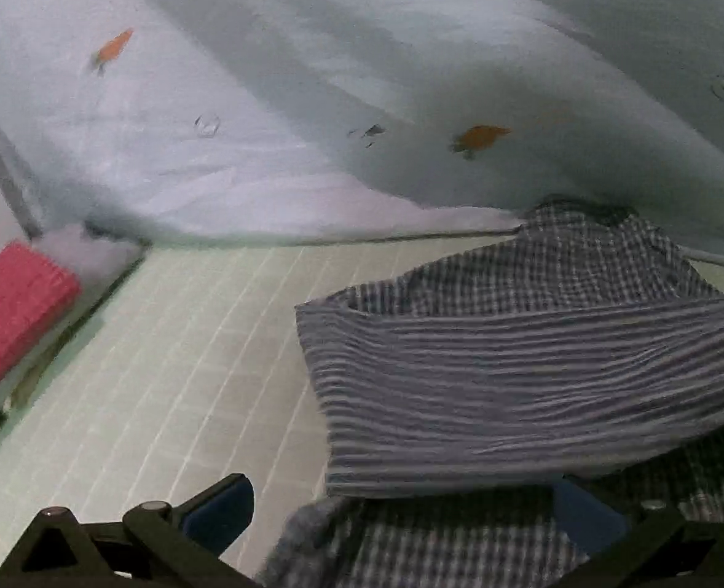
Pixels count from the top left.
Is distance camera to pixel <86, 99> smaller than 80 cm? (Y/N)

Y

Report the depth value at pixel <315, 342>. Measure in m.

0.360

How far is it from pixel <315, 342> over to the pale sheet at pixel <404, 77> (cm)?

27.0

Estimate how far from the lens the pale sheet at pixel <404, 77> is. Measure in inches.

16.7

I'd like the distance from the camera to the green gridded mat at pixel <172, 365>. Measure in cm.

40.0

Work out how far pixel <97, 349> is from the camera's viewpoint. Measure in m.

0.435

